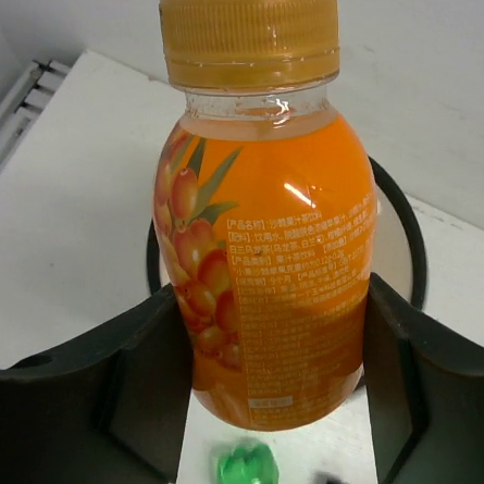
distance, fingertips to the bottle at (265, 193) (inches): 2.4
